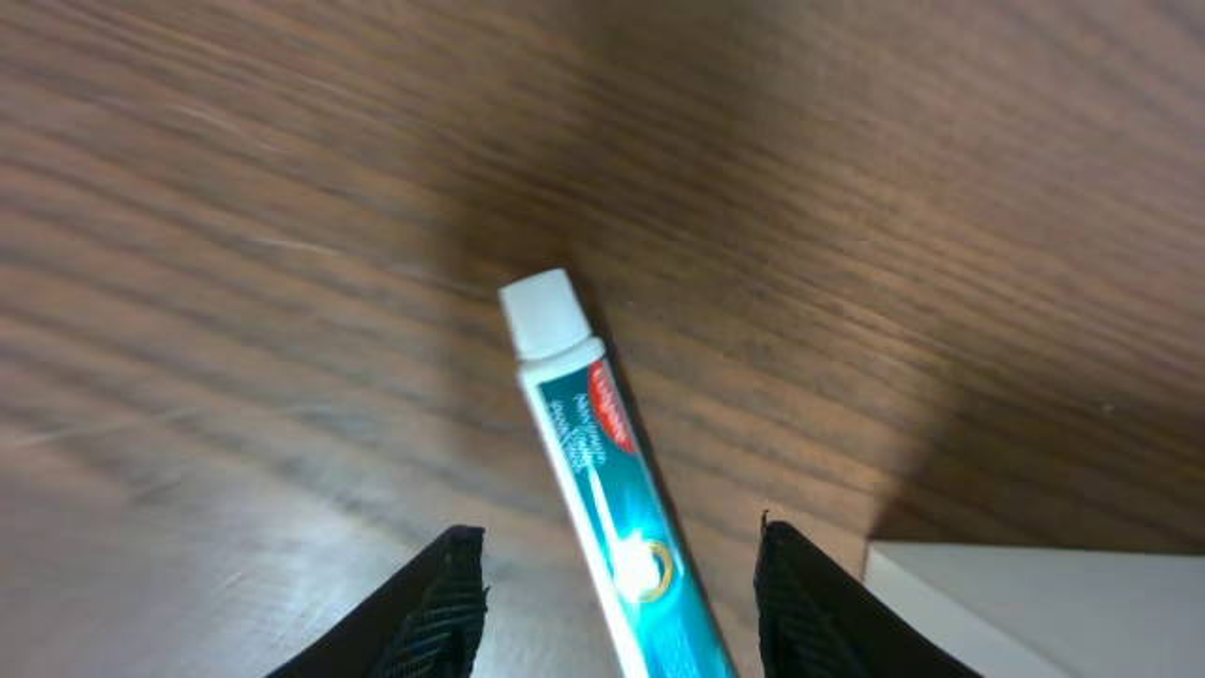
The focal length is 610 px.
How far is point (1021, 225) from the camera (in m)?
0.19
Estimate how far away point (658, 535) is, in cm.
15.1
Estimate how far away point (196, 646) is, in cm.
14.8
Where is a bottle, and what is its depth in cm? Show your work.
Pixel: (646, 582)
Endpoints: (566, 500), (649, 469)
Size in the image = sqrt((649 - 566)**2 + (500 - 469)**2) = 89 px
Real size ~ 2.1 cm
Depth = focal length * real size / size in the image = 610 * 2.1 / 89 = 14.4 cm
